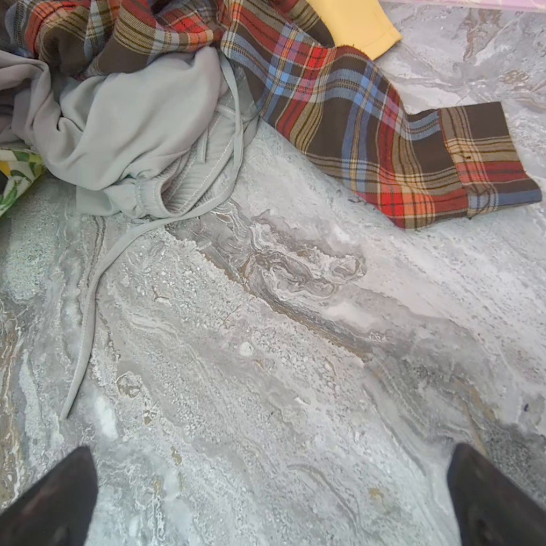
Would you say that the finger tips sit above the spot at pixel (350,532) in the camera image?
Yes

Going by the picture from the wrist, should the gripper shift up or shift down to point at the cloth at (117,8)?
Up

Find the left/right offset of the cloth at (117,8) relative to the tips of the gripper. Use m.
Left 0.122 m

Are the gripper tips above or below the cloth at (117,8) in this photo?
Below

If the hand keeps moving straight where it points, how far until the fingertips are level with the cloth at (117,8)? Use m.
0.295 m

